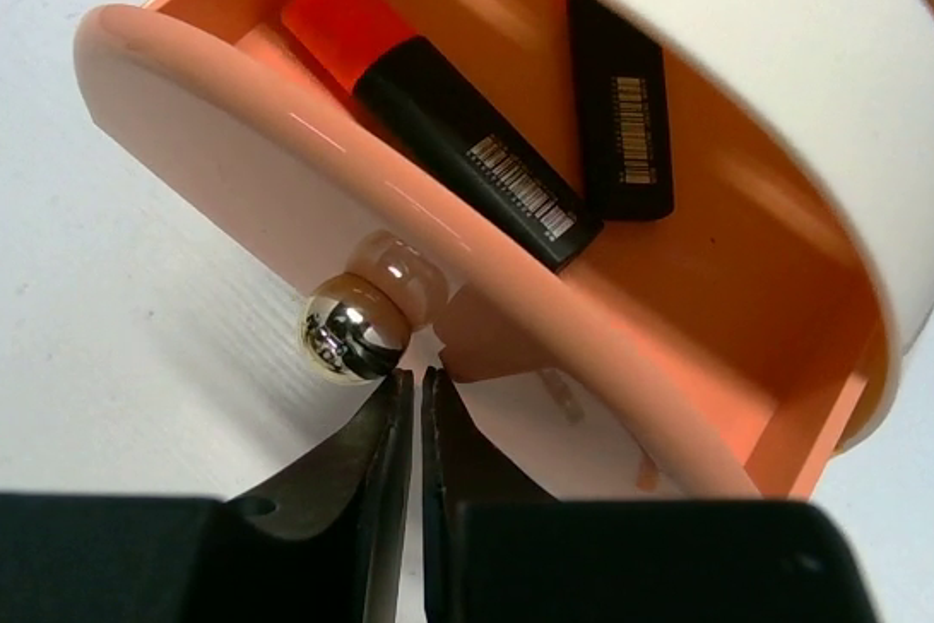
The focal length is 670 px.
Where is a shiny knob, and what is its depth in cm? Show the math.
Pixel: (356, 334)
Endpoints: (310, 296), (392, 366)
Apparent size = √((392 − 310)² + (366 − 296)²) = 108 px
Physical size ≈ 2.2 cm
Depth = focal length × physical size ÷ apparent size = 670 × 2.2 ÷ 108 = 13.6 cm
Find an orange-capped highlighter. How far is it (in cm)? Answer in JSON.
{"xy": [361, 40], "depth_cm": 18.1}
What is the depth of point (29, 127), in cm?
38.1
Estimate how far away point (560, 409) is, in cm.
12.4
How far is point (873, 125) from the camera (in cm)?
12.0
